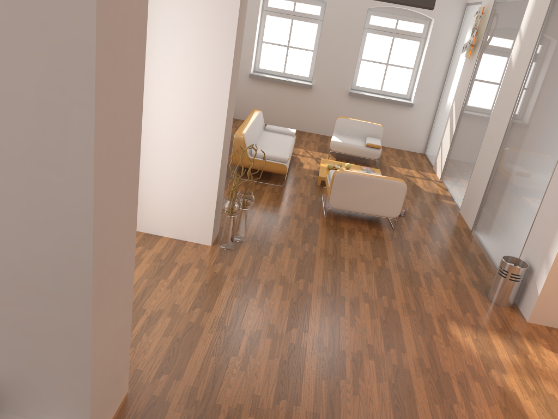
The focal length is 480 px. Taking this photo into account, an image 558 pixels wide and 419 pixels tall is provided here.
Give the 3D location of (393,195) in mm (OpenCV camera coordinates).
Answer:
(1409, -177, 5937)

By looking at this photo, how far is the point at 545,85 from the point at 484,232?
6.22 feet

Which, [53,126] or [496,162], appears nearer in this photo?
[53,126]

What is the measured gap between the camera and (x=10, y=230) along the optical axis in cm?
211

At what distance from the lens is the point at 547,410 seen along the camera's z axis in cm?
349

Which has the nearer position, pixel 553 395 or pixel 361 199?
pixel 553 395

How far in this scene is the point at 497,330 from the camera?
172 inches

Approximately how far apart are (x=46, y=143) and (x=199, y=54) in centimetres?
261

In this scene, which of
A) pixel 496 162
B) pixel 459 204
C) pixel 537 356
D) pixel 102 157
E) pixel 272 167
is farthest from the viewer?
pixel 459 204

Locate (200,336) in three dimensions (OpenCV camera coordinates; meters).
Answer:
(-0.59, 0.96, 3.63)

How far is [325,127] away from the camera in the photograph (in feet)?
34.0

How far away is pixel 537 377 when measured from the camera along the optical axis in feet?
12.6

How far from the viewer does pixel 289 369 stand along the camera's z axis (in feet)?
11.3

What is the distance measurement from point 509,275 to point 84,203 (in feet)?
13.4

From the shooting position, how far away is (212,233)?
16.1 feet

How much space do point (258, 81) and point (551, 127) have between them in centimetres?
645

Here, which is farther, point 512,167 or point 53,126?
point 512,167

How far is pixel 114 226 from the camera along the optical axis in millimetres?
2290

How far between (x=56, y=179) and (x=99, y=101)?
380 mm

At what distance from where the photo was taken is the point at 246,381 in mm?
3281

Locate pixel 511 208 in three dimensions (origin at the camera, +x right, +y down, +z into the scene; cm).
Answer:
(264, -2, 547)

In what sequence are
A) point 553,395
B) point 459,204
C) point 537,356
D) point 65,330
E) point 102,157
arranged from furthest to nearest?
point 459,204 → point 537,356 → point 553,395 → point 65,330 → point 102,157

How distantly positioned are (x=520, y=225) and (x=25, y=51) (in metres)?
4.93
